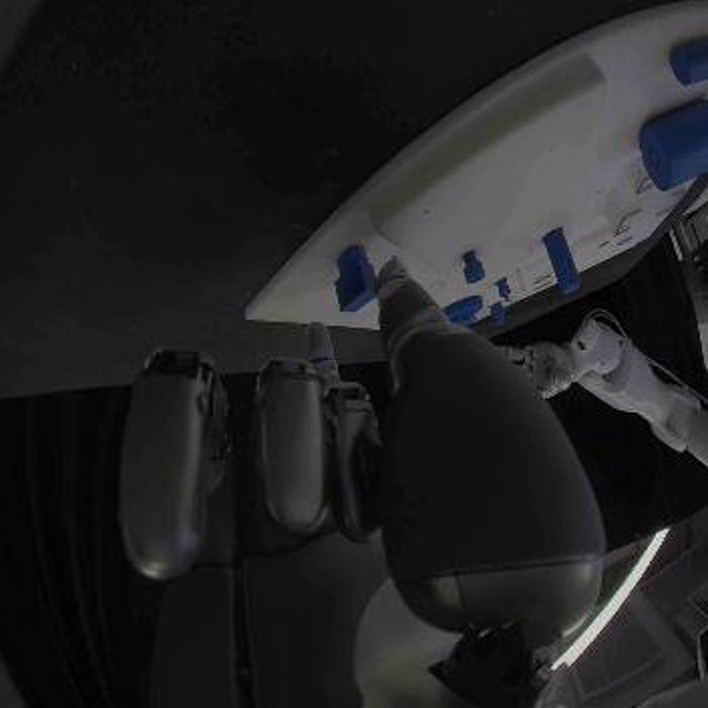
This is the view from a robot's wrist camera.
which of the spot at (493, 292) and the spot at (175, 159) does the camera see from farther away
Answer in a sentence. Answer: Between the spot at (493, 292) and the spot at (175, 159), the one lying at greater depth is the spot at (493, 292).
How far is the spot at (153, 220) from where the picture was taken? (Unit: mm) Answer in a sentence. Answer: Along the camera's viewing axis, the spot at (153, 220) is 94 mm out.
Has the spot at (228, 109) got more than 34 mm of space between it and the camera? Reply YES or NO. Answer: YES.
